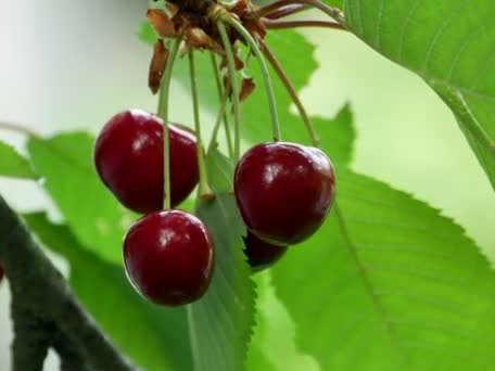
Prompt: From the dried blossom remnant at x=157, y=65, how far is the cherry stem at x=165, y=124? Measure in millimeters. Number only.
Response: 17

Prompt: From the cherry cluster at x=183, y=238, how far is the dark red cherry at x=144, y=161? Measure in millimeters. Number only.
Response: 32

Prompt: From pixel x=167, y=250, how far is pixel x=125, y=165? Measure in millimeters. Number only.
Response: 33

Prompt: From pixel x=266, y=165, how far is pixel x=172, y=267? Measure in millimeters. Number only.
Response: 28

Prompt: What distance is the dried blossom remnant at x=157, y=65 from the camera at? Measure in millimeters. Number only.
Response: 323

Prompt: What depth would a depth sensor at the camera report for the cherry cluster at x=183, y=238? Measure in millimeters. Number only.
Response: 291

